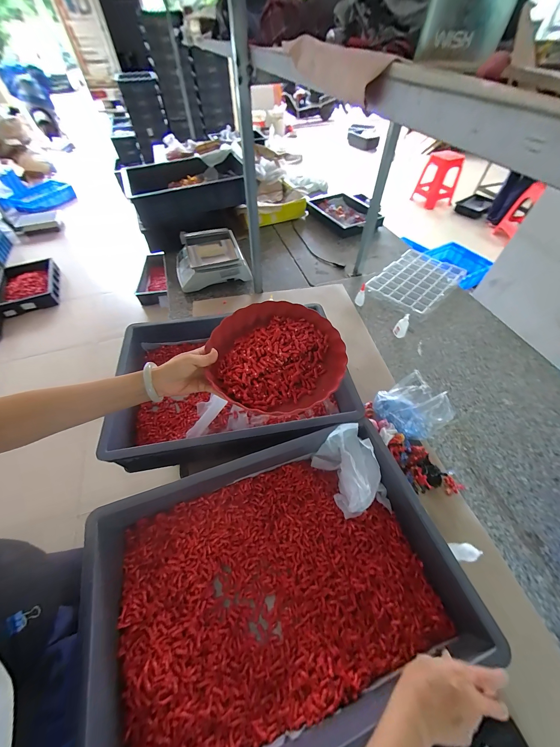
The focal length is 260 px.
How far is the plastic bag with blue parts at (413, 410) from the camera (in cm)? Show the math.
Edges: (379, 391), (436, 433)
Physical span ≈ 19.2 cm
Apparent span = √((436 - 379)² + (433 - 391)²) = 71 px
Depth = focal length × physical span / apparent span = 260 × 19.2 / 71 = 70.3 cm
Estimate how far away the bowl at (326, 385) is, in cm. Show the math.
Edges: (203, 348), (346, 348)
Physical span ≈ 26.9 cm
Apparent span = 346 - 203 = 143 px
Depth = focal length × physical span / apparent span = 260 × 26.9 / 143 = 48.9 cm
